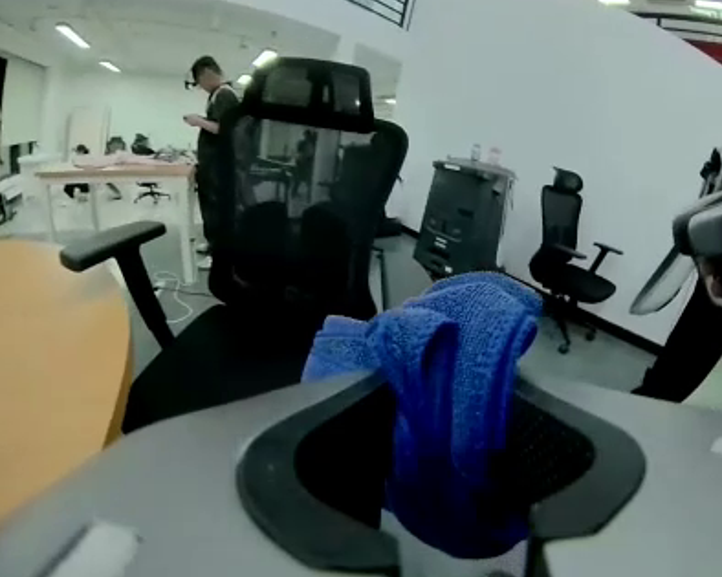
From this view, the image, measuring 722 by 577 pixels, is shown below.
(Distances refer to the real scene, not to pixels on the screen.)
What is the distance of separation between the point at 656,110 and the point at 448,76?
2.209m

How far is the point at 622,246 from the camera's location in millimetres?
1473

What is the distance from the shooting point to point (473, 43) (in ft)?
6.706

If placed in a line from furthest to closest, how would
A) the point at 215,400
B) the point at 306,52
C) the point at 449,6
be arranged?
the point at 306,52
the point at 449,6
the point at 215,400

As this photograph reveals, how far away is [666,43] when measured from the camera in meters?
0.679

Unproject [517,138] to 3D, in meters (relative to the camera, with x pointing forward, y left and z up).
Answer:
(1.964, -1.370, 1.348)

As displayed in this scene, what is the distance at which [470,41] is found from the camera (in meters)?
2.069

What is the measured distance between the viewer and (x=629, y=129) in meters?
1.183

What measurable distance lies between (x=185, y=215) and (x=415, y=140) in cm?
259.5

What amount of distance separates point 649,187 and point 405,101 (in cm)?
298.5

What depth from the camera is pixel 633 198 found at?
4.333ft

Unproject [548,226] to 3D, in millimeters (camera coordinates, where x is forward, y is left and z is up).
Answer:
(1564, -1274, 400)

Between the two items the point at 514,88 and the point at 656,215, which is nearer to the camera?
the point at 656,215

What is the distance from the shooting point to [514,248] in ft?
7.355

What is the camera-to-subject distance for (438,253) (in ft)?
6.719

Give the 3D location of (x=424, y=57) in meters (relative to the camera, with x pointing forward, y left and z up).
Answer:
(2.645, -0.637, 2.864)

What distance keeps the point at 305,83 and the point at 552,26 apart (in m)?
2.595

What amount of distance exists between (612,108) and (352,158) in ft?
7.247

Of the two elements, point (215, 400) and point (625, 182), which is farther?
point (625, 182)

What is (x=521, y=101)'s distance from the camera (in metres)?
1.835

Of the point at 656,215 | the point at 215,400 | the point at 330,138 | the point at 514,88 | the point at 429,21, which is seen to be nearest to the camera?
the point at 215,400

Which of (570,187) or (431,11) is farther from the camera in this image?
(431,11)

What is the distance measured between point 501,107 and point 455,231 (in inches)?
56.55
